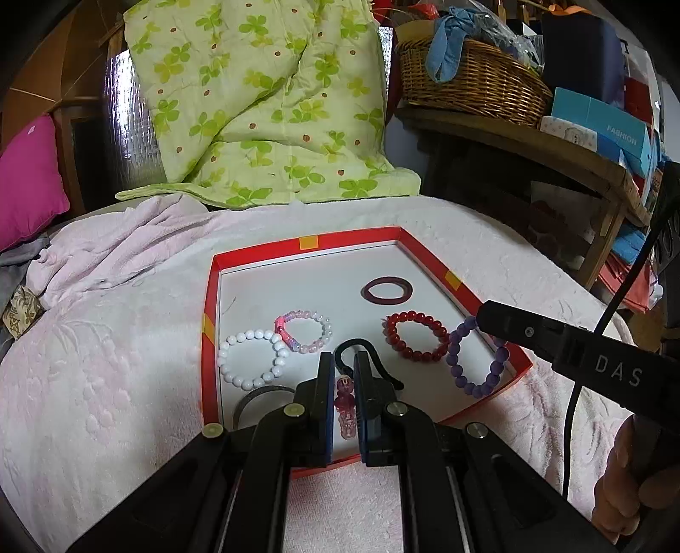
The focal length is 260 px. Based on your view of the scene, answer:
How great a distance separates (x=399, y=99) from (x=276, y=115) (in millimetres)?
452

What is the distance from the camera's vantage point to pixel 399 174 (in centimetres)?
63.6

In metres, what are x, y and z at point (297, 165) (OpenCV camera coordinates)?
(-0.113, -0.340, 0.639)

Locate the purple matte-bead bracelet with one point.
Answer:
(476, 362)

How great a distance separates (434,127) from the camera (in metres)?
0.67

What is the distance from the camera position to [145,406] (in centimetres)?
17.0

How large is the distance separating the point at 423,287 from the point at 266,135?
61.6cm

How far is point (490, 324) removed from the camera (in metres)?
0.13

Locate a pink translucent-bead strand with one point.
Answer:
(345, 409)

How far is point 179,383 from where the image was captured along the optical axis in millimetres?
195

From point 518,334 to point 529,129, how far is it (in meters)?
0.54

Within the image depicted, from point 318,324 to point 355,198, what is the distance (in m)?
0.41

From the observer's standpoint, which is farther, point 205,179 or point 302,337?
point 205,179

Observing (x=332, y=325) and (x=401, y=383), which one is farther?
(x=332, y=325)

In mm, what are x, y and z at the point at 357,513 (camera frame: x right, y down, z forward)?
(12, 144, 124)

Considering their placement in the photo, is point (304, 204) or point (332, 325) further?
point (304, 204)

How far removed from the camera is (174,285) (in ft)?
1.01

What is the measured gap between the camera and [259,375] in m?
0.20

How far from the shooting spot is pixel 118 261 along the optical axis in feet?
1.08
